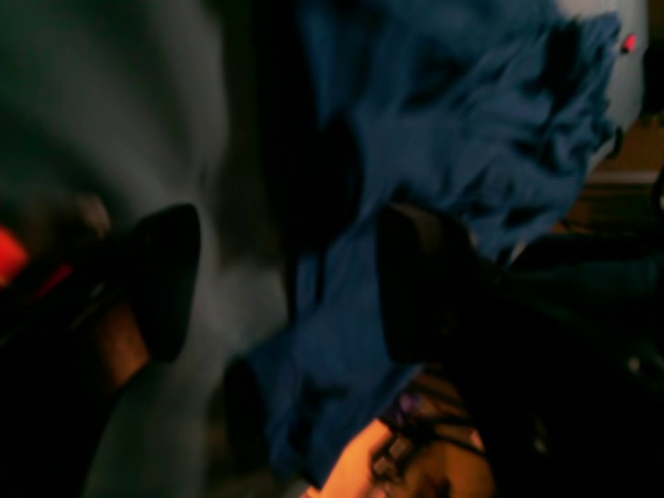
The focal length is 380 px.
**Question:** Tell me the distance from the viewpoint to the spot at column 3, row 195.
**Answer:** 8.8cm

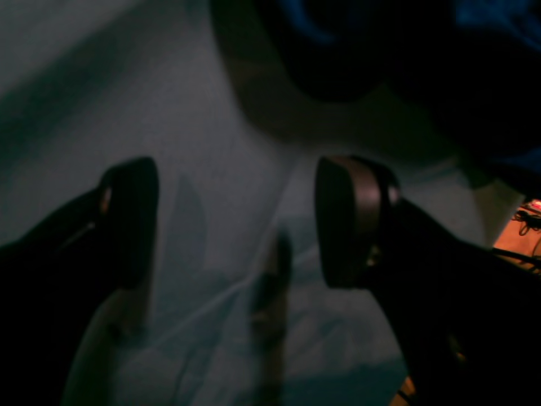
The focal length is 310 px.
**Question:** Tell me the distance from the viewpoint to the spot at column 320, row 316.
**Answer:** 17.9cm

